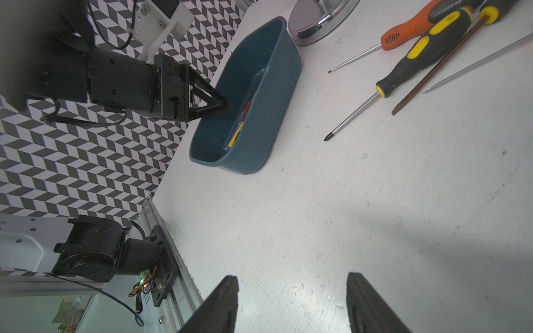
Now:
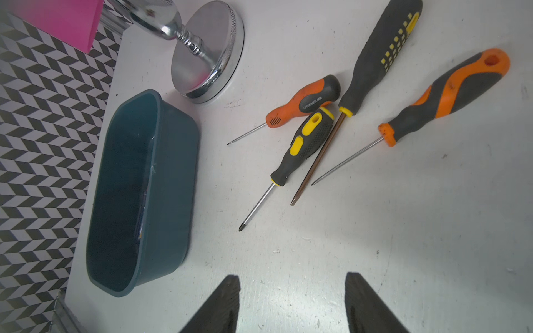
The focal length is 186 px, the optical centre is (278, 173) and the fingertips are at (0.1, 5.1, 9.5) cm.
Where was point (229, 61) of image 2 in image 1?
[346, 6]
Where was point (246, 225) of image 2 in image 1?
[333, 136]
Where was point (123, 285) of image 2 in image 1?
[215, 159]
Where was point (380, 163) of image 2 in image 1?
[526, 63]
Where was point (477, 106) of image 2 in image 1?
out of view
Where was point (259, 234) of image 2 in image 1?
[346, 143]
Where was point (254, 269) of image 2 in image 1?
[333, 173]
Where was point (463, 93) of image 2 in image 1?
out of view
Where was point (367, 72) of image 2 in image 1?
out of view
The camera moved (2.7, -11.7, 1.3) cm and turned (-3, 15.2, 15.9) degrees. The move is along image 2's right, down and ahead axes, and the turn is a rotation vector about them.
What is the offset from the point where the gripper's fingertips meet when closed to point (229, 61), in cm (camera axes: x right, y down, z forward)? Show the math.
Same point in image 1: (346, 6)
Lens distortion: small
Corrected for the turn = (346, 6) rotated by (3, -15.2, -15.9) degrees = (247, -13)
Parallax in y = -13 − 61 = -74 px
Pixels from centre = -13 − 173 = -186 px
Depth = (focal length × move down − pixels from centre × move ahead) / parallax = (186 × (-11.7) − (-186) × 1.3) / (-74) = (-2176.2 − (-241.8)) / (-74) = -1934.4 / (-74) = 26.1 cm
Right of the camera ≈ -7.0 cm
Down from the camera ≈ -14.6 cm
From the fingertips = (right, down, depth) − fingertips = (-7.0, -14.6, 26.1) − (0.1, 5.1, 9.5) = (-7.1, -19.7, 16.6) cm
Would the fingertips close on that exact spot? no
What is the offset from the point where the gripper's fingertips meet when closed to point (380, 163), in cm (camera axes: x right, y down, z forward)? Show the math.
Same point in image 1: (526, 63)
Lens distortion: small
Corrected for the turn = (526, 63) rotated by (3, -15.2, -15.9) degrees = (399, 31)
Parallax in y = 31 − 163 = -132 px
Pixels from centre = 31 − 173 = -142 px
Depth = (focal length × move down − pixels from centre × move ahead) / parallax = (186 × (-11.7) − (-142) × 1.3) / (-132) = (-2176.2 − (-184.6)) / (-132) = -1991.6 / (-132) = 15.1 cm
Right of the camera = (x − centre x) × depth / focal length = (380 − 278) × 15.1 / 186 = 8.3 cm
Down from the camera = (y − centre y) × depth / focal length = (163 − 173) × 15.1 / 186 = -0.8 cm
From the fingertips = (right, down, depth) − fingertips = (8.3, -0.8, 15.1) − (0.1, 5.1, 9.5) = (8.2, -5.9, 5.6) cm
Would the fingertips close on that exact spot? no
